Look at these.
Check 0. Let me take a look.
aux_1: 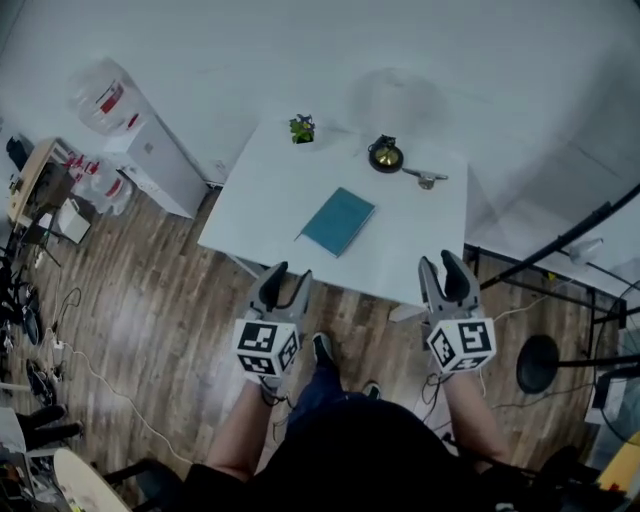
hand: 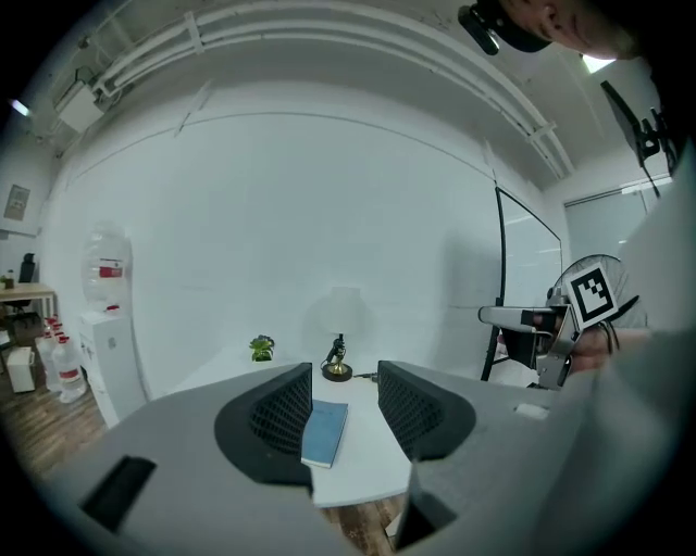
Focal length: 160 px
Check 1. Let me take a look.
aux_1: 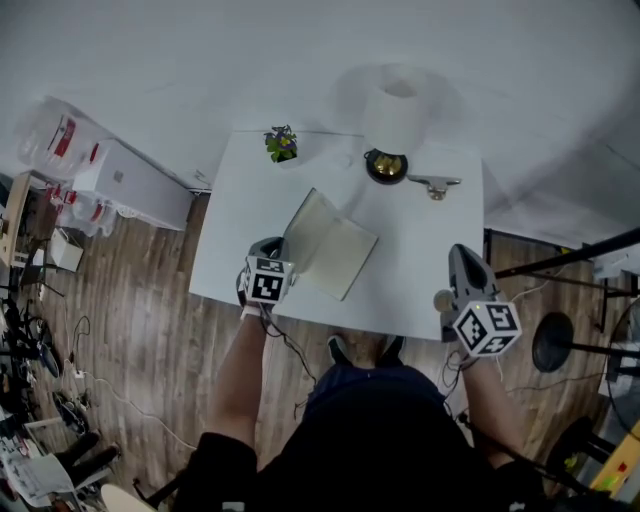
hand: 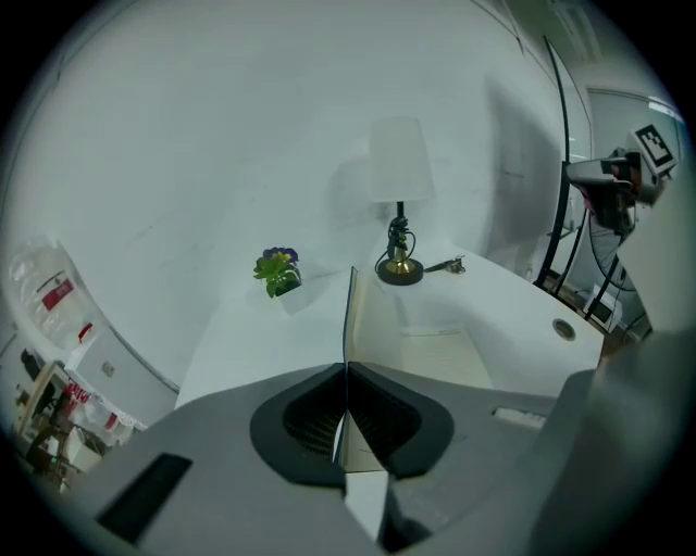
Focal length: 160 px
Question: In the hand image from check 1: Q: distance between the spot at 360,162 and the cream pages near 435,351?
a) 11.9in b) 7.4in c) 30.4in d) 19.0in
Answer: d) 19.0in

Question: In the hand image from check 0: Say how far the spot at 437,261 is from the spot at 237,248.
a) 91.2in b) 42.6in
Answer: b) 42.6in

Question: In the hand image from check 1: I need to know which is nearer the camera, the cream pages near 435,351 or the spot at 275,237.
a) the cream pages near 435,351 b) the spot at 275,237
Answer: a) the cream pages near 435,351

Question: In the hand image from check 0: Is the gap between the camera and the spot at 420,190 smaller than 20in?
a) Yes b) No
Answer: b) No

